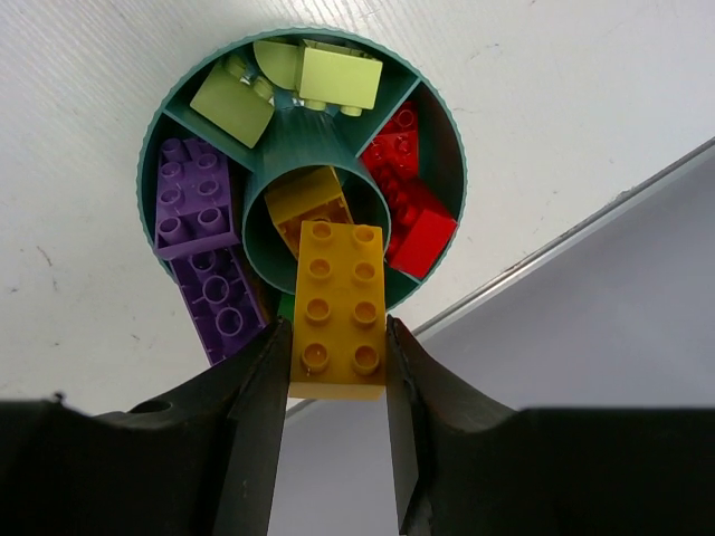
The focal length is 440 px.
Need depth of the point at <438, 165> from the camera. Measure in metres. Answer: 0.232 metres
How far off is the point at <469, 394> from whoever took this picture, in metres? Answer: 0.082 metres
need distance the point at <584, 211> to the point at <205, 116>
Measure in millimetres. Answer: 299 millimetres
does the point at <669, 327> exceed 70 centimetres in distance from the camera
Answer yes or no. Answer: No
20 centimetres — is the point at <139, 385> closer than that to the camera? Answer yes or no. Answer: No
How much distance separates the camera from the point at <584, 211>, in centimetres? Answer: 35.1 centimetres
